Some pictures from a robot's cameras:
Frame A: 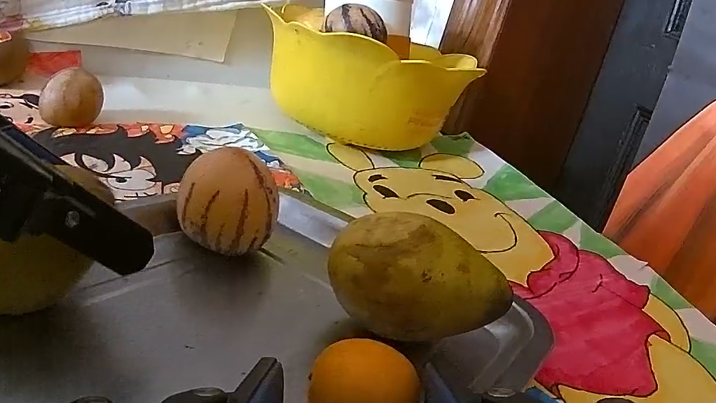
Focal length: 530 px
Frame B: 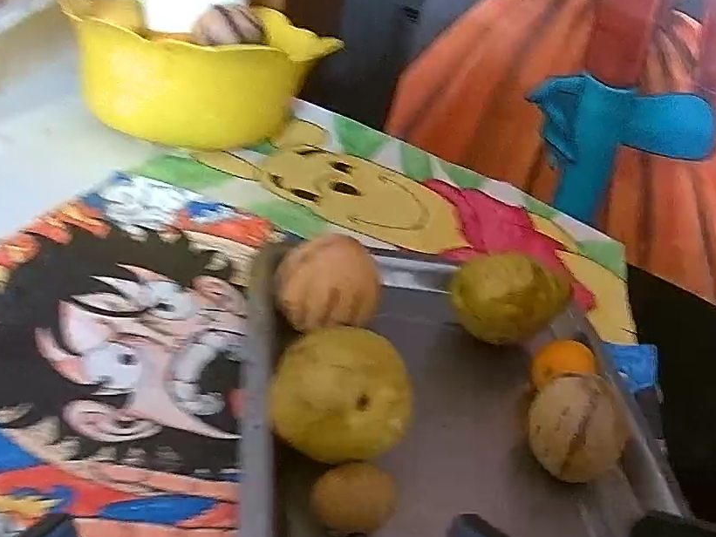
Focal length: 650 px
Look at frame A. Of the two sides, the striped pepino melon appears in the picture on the left.
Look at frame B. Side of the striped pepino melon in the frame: right.
